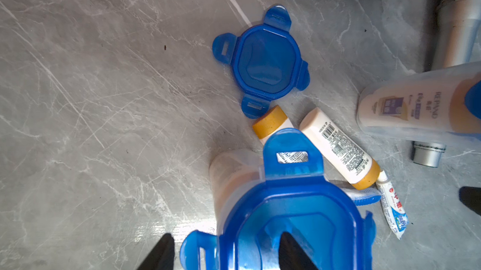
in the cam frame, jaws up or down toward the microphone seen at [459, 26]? up
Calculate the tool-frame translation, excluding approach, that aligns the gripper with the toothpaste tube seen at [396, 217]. 0.240m right / 0.141m down
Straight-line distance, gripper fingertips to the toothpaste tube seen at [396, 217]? 0.311m
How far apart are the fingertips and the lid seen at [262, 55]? 0.201m
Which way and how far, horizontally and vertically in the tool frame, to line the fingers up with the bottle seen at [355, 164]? 0.161m right / 0.060m down
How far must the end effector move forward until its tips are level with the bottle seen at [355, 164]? 0.143m
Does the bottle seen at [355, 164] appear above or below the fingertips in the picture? above
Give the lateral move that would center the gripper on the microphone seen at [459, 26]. 0.296m right
